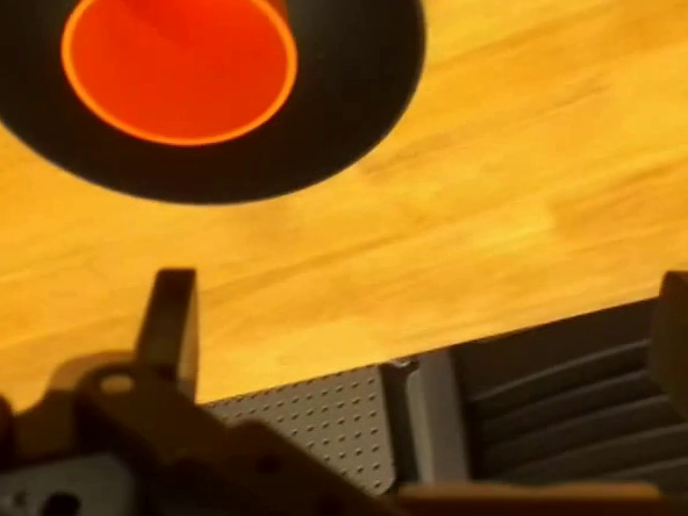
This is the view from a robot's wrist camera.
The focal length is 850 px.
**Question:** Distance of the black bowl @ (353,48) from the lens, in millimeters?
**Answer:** Roughly 347 millimeters.

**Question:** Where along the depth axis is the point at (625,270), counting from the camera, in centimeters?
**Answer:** Roughly 55.9 centimeters.

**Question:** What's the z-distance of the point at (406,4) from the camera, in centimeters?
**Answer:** Roughly 30.7 centimeters.

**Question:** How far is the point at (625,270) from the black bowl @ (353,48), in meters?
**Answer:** Roughly 0.289 meters.

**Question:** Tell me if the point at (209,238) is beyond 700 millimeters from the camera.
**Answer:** Nope.

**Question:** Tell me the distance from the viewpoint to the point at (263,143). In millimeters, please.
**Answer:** Roughly 374 millimeters.

